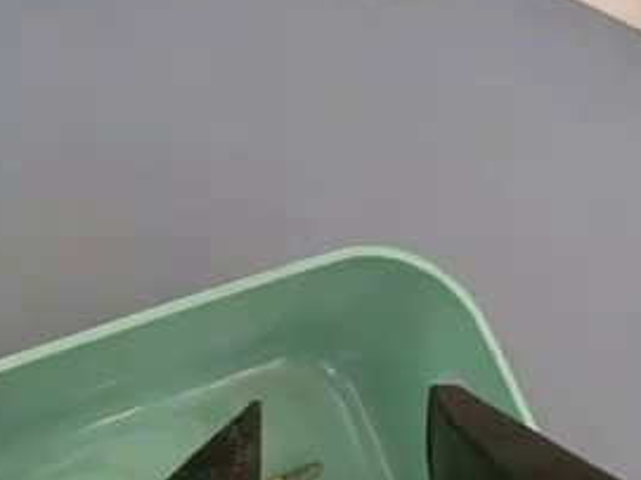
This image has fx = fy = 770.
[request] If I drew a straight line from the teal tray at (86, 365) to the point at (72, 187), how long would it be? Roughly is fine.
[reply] 0.08 m
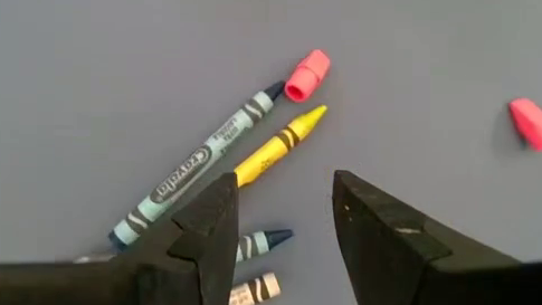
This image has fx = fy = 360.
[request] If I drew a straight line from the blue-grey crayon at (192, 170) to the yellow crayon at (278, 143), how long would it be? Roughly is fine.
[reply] 0.04 m
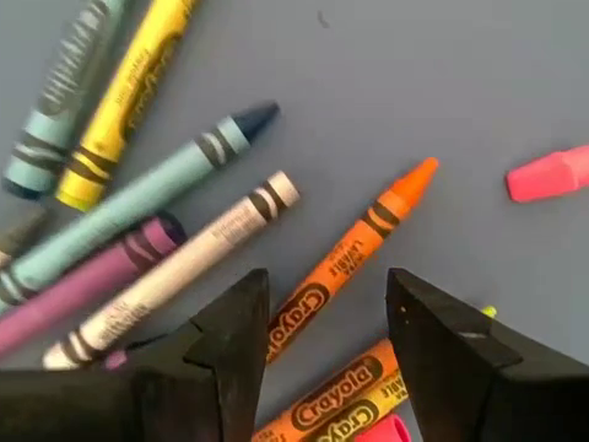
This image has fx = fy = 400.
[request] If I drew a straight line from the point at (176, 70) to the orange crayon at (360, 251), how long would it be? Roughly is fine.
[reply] 0.07 m
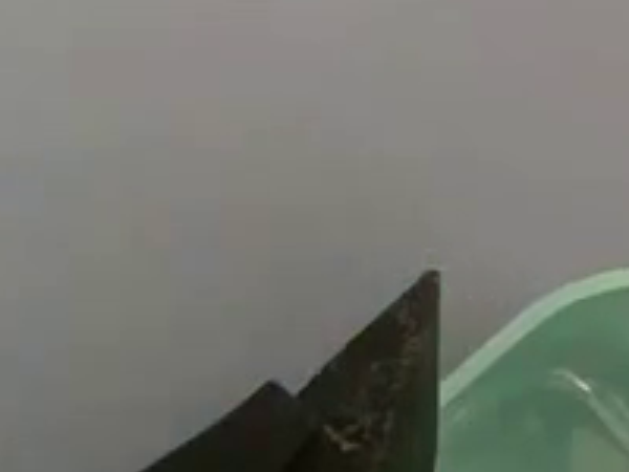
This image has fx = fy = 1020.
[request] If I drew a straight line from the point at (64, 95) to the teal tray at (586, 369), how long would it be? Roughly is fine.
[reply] 0.11 m
